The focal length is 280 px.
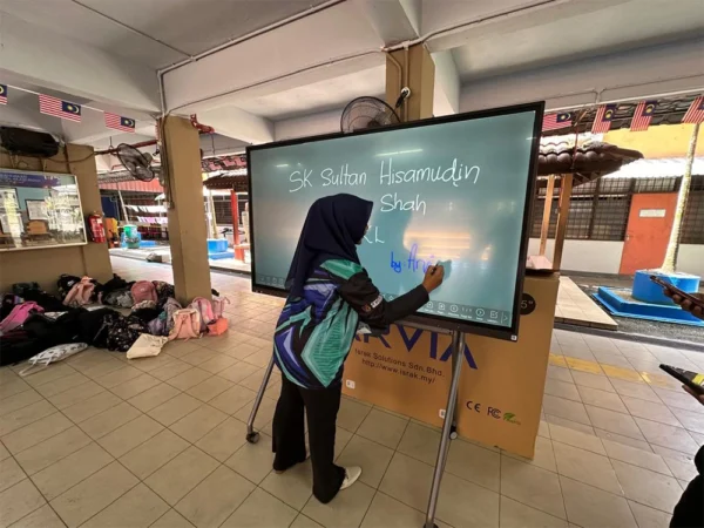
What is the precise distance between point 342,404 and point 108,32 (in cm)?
419

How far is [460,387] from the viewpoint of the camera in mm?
2006

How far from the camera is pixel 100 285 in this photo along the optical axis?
4.95 meters

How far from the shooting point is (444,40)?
2.05 metres

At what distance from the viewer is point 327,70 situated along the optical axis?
2.46 meters

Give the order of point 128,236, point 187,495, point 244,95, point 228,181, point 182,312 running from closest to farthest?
1. point 187,495
2. point 244,95
3. point 182,312
4. point 228,181
5. point 128,236

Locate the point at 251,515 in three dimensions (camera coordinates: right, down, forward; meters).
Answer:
(-0.53, 1.34, 1.47)

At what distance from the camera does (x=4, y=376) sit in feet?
8.94

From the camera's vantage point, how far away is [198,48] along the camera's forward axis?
2.99 m

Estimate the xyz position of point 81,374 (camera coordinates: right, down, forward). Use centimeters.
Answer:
(-269, 110, 276)

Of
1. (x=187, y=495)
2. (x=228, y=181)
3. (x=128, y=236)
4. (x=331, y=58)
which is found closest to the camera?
(x=187, y=495)

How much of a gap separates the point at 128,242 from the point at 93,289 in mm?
10810

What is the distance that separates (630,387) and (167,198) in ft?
18.9

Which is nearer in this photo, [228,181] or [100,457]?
[100,457]

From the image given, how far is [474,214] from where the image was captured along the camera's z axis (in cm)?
146

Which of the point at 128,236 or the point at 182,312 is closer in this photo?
the point at 182,312

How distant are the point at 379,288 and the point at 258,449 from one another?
1384 mm

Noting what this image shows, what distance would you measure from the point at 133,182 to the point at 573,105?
759 inches

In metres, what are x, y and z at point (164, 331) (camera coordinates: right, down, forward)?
(-2.41, 0.87, 3.57)

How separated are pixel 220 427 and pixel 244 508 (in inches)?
28.3

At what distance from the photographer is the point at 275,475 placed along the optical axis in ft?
5.61

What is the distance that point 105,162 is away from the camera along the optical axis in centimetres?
899

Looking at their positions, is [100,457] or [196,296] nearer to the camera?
[100,457]
